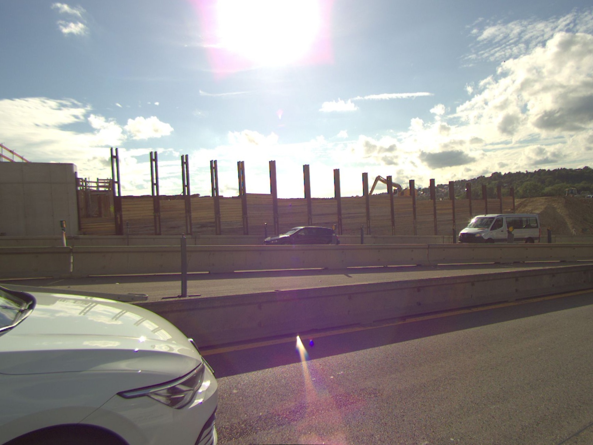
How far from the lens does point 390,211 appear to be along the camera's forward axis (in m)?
33.9

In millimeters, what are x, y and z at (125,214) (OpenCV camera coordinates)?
(-10132, -474, 21553)

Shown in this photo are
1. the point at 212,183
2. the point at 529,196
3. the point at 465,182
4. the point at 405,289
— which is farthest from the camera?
the point at 529,196

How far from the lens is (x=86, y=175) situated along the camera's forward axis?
111 ft

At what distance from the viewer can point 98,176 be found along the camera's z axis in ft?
120

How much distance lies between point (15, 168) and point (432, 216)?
3381cm

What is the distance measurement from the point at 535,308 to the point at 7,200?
2341 centimetres

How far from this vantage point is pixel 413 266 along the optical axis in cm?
1280

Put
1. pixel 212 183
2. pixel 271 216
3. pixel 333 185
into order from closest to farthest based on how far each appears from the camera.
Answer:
1. pixel 212 183
2. pixel 271 216
3. pixel 333 185

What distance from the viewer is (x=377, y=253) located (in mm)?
13413

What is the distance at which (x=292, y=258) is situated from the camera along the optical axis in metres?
12.1

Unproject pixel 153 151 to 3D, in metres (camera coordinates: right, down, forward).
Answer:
(-8.76, -4.18, 22.33)

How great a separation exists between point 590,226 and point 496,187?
1076 centimetres

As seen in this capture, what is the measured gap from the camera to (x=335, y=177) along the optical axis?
30.3 metres

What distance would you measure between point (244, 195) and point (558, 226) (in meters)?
35.0

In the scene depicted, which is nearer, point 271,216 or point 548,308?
point 548,308

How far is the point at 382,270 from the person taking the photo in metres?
11.5

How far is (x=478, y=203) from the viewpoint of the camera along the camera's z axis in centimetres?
4171

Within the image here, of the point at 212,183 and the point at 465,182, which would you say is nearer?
the point at 212,183

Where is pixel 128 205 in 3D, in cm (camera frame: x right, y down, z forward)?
(-1002, -98, 2164)

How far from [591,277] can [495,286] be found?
4.32 metres

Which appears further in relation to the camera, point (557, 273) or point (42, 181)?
point (42, 181)

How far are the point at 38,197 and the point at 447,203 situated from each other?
35436 millimetres
